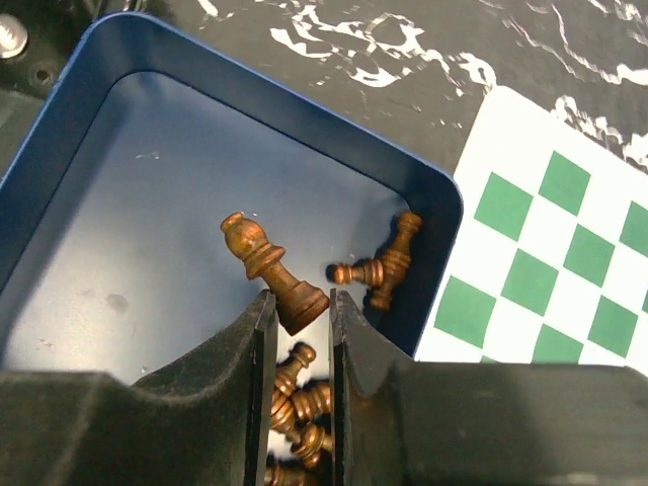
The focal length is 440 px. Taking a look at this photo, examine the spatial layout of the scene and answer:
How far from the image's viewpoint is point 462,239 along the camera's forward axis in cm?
27.4

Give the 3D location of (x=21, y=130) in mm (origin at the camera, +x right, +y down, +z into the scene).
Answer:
(-149, -56, 216)

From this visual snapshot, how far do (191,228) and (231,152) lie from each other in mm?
47

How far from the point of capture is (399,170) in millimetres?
229

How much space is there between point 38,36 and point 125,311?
14.4cm

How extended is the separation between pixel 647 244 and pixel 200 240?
309 millimetres

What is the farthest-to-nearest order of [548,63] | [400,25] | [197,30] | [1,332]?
[548,63] > [400,25] > [197,30] > [1,332]

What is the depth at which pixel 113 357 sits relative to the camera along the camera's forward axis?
21.7 centimetres

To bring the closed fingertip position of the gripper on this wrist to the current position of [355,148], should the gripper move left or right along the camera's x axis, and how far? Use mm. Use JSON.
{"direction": "right", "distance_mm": 23}

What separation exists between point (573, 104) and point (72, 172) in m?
0.320

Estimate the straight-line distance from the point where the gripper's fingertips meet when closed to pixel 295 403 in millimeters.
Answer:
97

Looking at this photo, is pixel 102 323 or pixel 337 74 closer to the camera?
pixel 102 323

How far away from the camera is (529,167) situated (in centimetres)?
29.1

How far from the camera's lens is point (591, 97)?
31.2cm

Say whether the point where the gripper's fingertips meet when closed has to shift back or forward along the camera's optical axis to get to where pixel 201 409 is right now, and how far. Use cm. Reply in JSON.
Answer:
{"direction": "back", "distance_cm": 9.7}

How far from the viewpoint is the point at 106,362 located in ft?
0.709

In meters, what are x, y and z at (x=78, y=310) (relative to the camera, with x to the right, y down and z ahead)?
(-0.121, 0.033, 0.215)

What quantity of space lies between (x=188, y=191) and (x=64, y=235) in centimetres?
6.4

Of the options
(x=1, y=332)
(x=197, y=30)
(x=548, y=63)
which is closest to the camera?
(x=1, y=332)

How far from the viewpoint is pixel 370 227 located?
0.258 meters

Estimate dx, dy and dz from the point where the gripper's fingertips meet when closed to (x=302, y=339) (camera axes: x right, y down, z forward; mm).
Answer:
(-5, 34, 92)

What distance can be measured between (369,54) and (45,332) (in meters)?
0.235

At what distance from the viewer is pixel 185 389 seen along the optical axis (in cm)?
6.6

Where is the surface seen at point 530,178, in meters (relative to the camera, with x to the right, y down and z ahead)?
(0.137, -0.043, 0.291)

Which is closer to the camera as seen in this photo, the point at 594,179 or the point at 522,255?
the point at 522,255

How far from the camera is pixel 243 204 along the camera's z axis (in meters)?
0.240
